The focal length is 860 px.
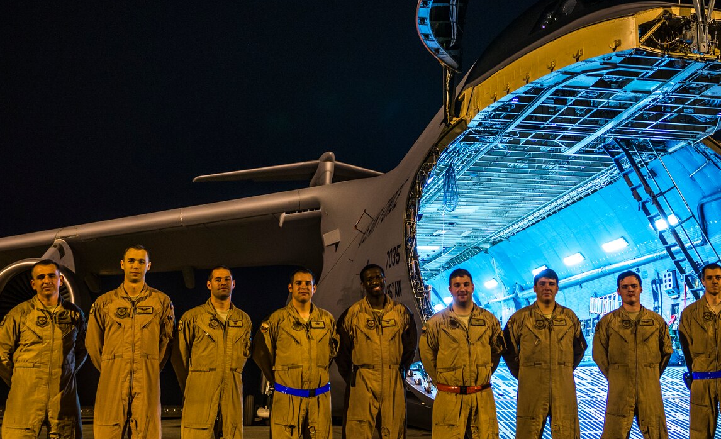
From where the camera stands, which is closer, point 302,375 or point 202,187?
point 302,375

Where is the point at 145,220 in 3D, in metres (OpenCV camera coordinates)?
(-2.95, 0.01, 11.96)

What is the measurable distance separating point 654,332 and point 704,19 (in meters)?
2.42

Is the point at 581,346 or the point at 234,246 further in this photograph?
the point at 234,246

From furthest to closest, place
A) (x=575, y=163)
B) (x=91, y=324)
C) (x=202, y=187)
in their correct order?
1. (x=202, y=187)
2. (x=575, y=163)
3. (x=91, y=324)

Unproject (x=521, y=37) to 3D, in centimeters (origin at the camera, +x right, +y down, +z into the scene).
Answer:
(144, -162, 757)

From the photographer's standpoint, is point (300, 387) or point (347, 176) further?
point (347, 176)

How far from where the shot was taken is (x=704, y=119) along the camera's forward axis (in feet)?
27.4

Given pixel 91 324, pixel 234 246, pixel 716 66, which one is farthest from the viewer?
pixel 234 246

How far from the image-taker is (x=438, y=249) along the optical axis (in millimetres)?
16838

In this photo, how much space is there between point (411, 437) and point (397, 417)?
269 inches

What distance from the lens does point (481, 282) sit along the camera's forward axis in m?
18.3

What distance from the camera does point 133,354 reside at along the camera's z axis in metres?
5.17

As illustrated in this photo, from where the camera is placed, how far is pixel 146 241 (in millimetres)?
12850

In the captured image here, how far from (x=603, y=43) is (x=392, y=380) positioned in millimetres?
2976

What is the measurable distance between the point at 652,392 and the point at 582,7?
3142mm

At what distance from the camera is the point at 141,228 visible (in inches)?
468

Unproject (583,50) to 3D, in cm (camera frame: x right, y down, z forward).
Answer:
(173, -131, 657)

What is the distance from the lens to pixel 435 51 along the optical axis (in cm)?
814

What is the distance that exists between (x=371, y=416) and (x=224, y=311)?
1164 millimetres

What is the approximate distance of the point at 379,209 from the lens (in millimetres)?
10077

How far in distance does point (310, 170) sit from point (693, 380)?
9.78 m

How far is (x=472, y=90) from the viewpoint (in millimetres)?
8092
